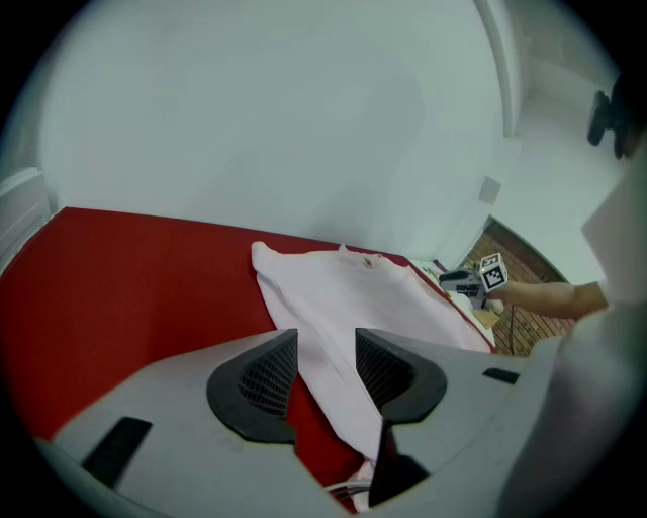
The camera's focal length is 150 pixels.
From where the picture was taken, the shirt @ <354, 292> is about 27.1 centimetres away.
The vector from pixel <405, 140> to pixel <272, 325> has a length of 53.7 centimetres.
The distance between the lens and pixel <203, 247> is 20.4 centimetres.
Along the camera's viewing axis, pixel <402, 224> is 59.3 centimetres out.
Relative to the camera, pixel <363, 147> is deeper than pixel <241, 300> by 14.5 centimetres.
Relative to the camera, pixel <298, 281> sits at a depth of 22.0 centimetres.
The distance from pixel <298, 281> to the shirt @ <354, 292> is 10.8 centimetres.
